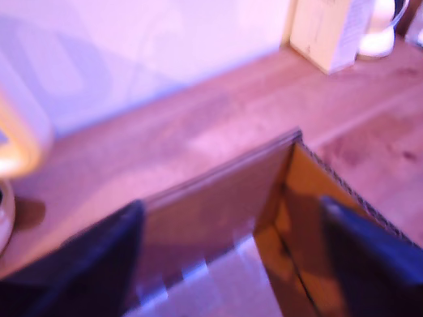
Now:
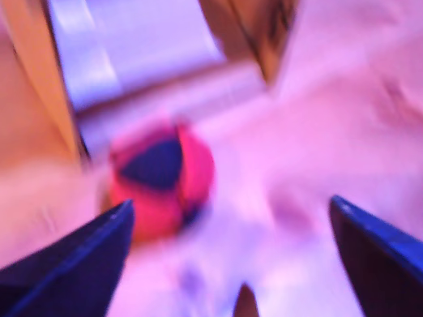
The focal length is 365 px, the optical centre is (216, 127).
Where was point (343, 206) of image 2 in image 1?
on the gripper
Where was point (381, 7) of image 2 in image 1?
out of view
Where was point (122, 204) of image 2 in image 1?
on the gripper
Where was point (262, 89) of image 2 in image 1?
out of view
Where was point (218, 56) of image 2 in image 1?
out of view
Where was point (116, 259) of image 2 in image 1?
on the gripper
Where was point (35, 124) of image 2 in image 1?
out of view
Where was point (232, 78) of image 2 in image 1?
out of view
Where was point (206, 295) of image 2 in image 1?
out of view
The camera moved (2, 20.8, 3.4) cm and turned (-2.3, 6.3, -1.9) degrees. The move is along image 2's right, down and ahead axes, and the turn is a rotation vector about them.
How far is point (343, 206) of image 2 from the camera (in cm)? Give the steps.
In image 1: it moves with the camera, so can't triangulate
Depth by eye: about 11.8 cm
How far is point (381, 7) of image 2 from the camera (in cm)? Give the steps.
In image 1: out of view, so can't triangulate
Depth by eye: about 37.2 cm
